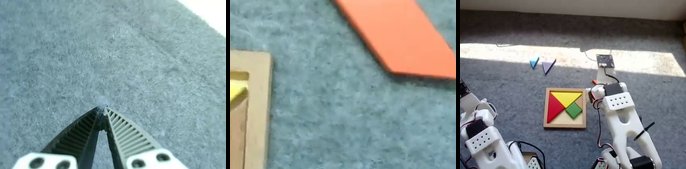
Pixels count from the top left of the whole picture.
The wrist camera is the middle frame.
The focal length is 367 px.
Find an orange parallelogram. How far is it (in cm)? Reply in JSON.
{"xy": [397, 29], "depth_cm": 15.8}
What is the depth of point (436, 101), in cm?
16.9
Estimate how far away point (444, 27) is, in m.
0.17
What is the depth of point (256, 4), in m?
0.17
